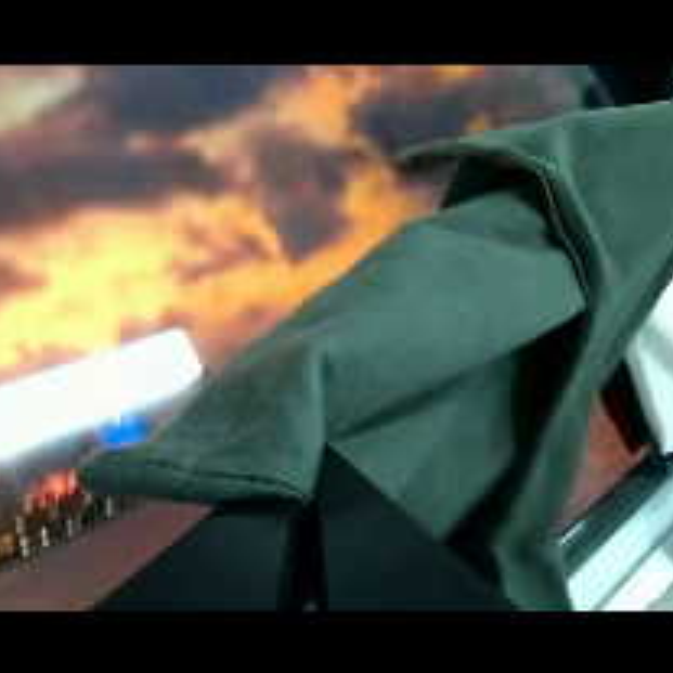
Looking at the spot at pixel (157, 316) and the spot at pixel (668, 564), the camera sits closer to the spot at pixel (157, 316).
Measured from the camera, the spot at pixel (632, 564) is 78.9 cm away.
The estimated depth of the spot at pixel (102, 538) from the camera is 52.3 cm.
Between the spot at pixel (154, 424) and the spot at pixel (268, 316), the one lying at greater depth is the spot at pixel (268, 316).
